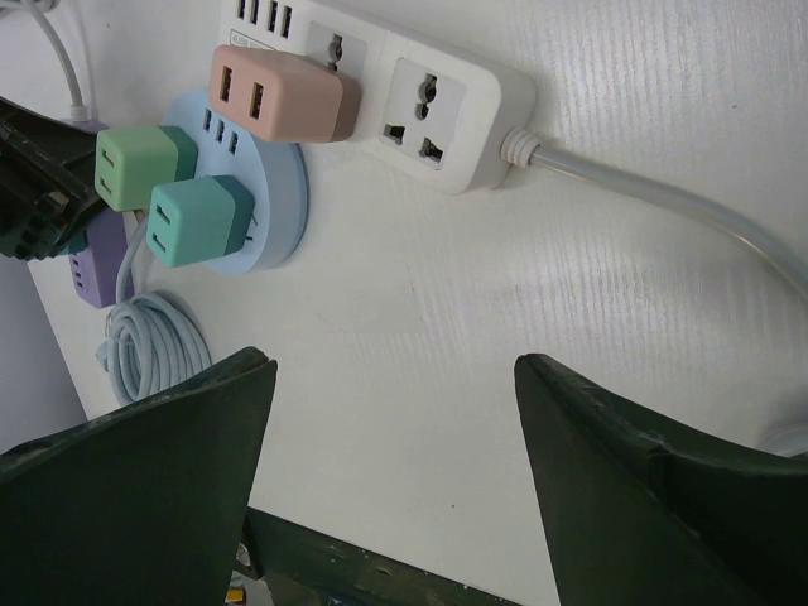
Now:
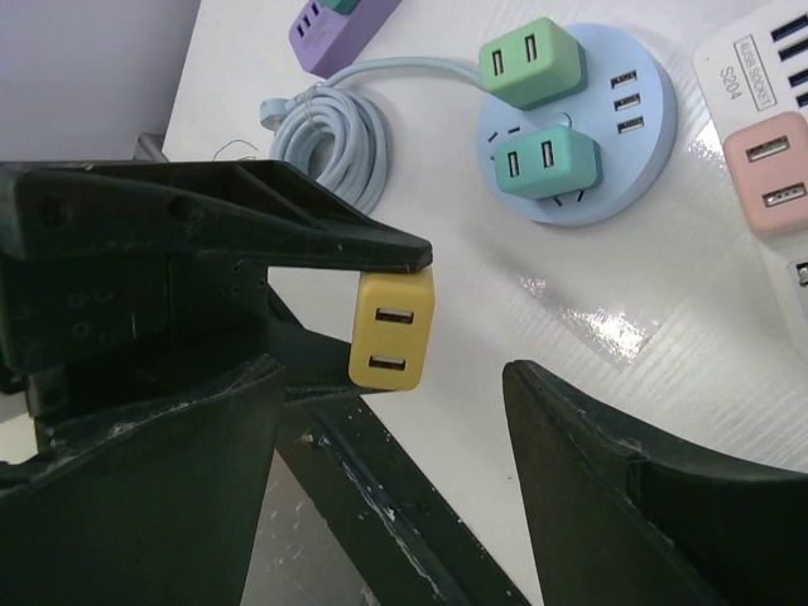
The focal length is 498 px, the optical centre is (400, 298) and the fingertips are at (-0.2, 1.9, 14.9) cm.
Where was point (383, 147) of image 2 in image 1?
[177, 314]
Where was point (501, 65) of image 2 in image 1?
[111, 186]
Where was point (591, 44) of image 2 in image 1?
[178, 119]
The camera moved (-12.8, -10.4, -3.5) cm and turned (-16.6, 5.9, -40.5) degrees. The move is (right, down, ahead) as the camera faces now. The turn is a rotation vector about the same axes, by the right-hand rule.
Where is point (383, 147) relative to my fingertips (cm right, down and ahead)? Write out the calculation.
Same point in image 1: (177, 314)
Lens distortion: small
Corrected for the turn = (177, 314) rotated by (16.6, -5.9, 40.5) degrees = (198, -16)
Disparity in x = 198 - 383 = -185 px
Pixels from centre = 198 - 400 = -202 px
Depth = (focal length * move right - pixels from centre * move ahead) / disparity = (498 * (-12.8) - (-202) * (-3.5)) / (-185) = (-6374.4 - 707) / (-185) = -7081.4 / (-185) = 38.3 cm
Right of the camera = (x - centre x) * depth / focal length = (383 - 400) * 38.3 / 498 = -1.3 cm
Down from the camera = (y - centre y) * depth / focal length = (147 - 298) * 38.3 / 498 = -11.6 cm
Offset = (right, down, depth) - fingertips = (-1.3, -11.6, 38.3) - (-0.2, 1.9, 14.9) = (-1.1, -13.5, 23.4) cm
Between the fingers? no
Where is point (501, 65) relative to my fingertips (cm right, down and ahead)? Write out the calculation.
Same point in image 1: (111, 186)
Lens distortion: small
Corrected for the turn = (111, 186) rotated by (16.6, -5.9, 40.5) degrees = (219, -218)
Disparity in y = -218 - 65 = -283 px
Pixels from centre = -218 - 298 = -516 px
Depth = (focal length * move down - pixels from centre * move ahead) / disparity = (498 * (-10.4) - (-516) * (-3.5)) / (-283) = (-5179.2 - 1806) / (-283) = -6985.2 / (-283) = 24.7 cm
Right of the camera ~ 5.1 cm
Down from the camera ~ -11.7 cm
Offset = (right, down, depth) - fingertips = (5.1, -11.7, 24.7) - (-0.2, 1.9, 14.9) = (5.3, -13.6, 9.8) cm
Between the fingers? no
